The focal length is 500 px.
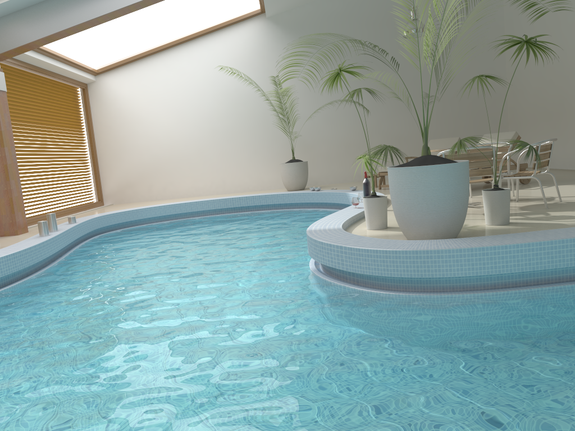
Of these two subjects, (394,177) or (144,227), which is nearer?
(394,177)

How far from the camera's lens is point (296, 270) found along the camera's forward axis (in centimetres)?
469

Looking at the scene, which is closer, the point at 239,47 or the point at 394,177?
the point at 394,177

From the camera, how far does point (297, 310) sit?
11.5 feet

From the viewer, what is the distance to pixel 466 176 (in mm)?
3970

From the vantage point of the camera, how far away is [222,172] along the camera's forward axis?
40.8ft

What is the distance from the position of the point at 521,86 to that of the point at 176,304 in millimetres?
10442

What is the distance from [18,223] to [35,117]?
134 inches

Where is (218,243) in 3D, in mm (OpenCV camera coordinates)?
(-925, 378, 6644)

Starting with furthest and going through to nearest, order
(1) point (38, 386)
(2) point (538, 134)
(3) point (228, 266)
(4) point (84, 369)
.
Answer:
(2) point (538, 134) → (3) point (228, 266) → (4) point (84, 369) → (1) point (38, 386)

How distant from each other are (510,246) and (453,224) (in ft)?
2.00

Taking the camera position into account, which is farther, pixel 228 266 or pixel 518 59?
pixel 518 59

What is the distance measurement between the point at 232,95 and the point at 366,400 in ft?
35.7

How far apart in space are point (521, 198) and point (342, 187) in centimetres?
513

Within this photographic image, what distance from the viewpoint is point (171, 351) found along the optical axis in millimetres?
2957

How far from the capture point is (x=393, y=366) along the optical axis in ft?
8.09

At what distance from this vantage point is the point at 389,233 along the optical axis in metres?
4.72

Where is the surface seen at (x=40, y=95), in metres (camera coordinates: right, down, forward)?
(-5.08, -2.47, 10.25)

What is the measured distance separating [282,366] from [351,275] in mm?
1593

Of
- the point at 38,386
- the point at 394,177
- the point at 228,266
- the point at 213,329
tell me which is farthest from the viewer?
the point at 228,266

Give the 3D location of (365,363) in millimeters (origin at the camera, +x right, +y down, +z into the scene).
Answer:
(395, 754, 2529)

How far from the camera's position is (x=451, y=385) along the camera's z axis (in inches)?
87.6

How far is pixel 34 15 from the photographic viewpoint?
23.7ft
